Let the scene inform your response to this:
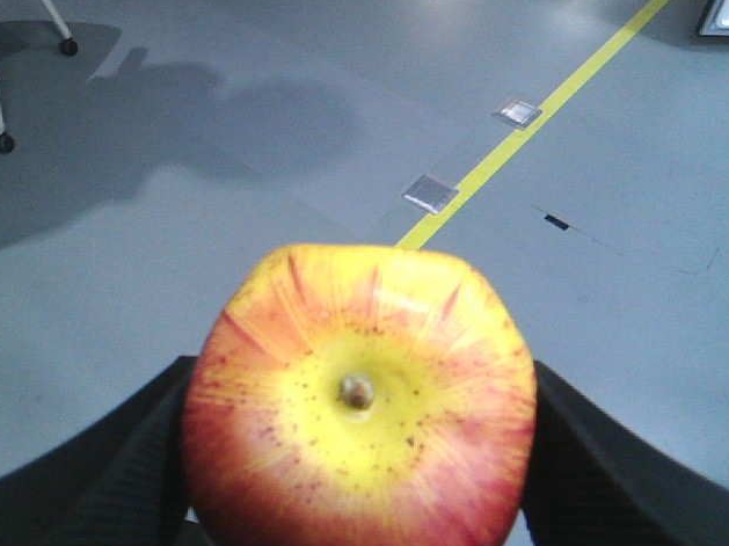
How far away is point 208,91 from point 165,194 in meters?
0.485

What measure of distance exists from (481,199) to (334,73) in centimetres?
74.9

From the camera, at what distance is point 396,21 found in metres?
2.135

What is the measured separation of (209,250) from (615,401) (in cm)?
102.8

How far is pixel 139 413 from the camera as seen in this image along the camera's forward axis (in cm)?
10.0

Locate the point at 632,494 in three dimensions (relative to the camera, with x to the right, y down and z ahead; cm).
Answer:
(3.7, 3.0, 8.0)

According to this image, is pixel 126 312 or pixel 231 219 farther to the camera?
pixel 231 219

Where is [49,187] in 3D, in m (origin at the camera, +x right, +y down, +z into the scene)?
(-0.911, -0.249, 1.653)

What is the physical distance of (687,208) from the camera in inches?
60.42

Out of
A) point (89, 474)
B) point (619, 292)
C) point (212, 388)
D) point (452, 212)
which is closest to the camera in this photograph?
point (89, 474)

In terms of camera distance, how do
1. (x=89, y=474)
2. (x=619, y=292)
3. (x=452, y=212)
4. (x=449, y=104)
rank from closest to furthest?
(x=89, y=474) → (x=619, y=292) → (x=452, y=212) → (x=449, y=104)

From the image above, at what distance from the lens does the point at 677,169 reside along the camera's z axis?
162.0 cm

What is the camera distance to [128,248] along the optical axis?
4.937 ft

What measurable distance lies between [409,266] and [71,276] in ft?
5.044

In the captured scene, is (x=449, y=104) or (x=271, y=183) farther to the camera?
(x=449, y=104)

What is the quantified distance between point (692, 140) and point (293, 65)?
1.296 m

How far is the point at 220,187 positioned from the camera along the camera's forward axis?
163.4 cm

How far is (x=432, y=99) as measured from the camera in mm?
1849

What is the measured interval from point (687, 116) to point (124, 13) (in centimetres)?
206.9

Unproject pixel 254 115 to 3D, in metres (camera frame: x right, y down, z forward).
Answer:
(-0.355, -0.509, 1.827)

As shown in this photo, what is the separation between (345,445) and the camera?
9.8 cm

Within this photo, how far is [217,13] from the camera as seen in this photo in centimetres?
221.1

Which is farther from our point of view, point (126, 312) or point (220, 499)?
point (126, 312)
